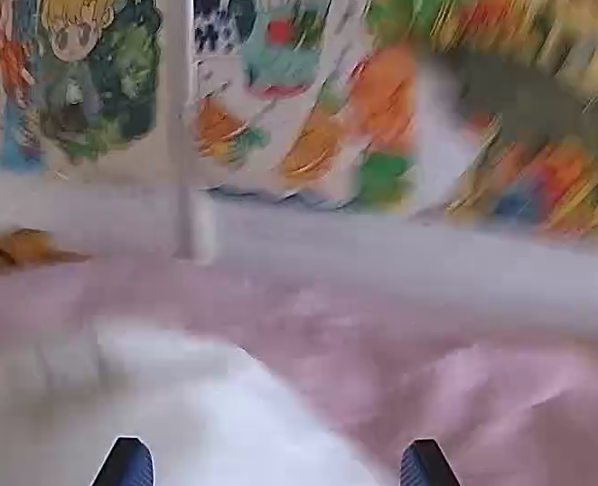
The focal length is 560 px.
Let me know the depth of the surface at (x=275, y=163). Reply in plain English. -> The distance from the camera to the surface at (x=275, y=163) is 62.1 cm.
Which is the more distant of the surface at (x=363, y=103) and the surface at (x=348, y=409)? Reply in plain English. -> When the surface at (x=363, y=103) and the surface at (x=348, y=409) are compared by camera distance, the farther is the surface at (x=363, y=103).
Estimate the distance between the camera and the surface at (x=420, y=29). Reply in plain English. -> The camera depth at the surface at (x=420, y=29) is 50.8 cm.
I'm checking: the surface at (x=342, y=226) further than 100 cm from the camera? Reply YES or NO. -> NO.
